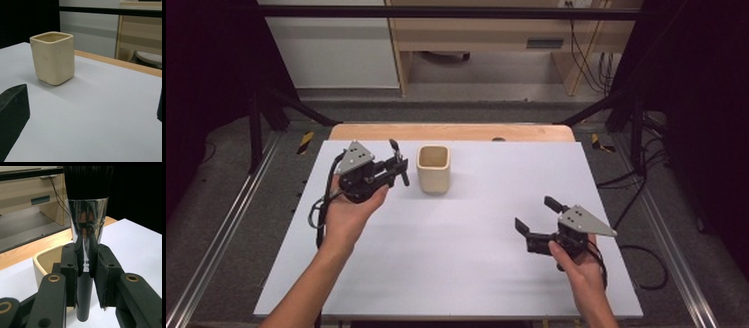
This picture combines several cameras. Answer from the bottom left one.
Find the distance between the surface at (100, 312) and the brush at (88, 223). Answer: 26.2cm or so.
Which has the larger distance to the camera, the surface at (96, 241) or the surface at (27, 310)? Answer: That would be the surface at (96, 241).
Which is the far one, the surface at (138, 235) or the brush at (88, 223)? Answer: That's the surface at (138, 235).
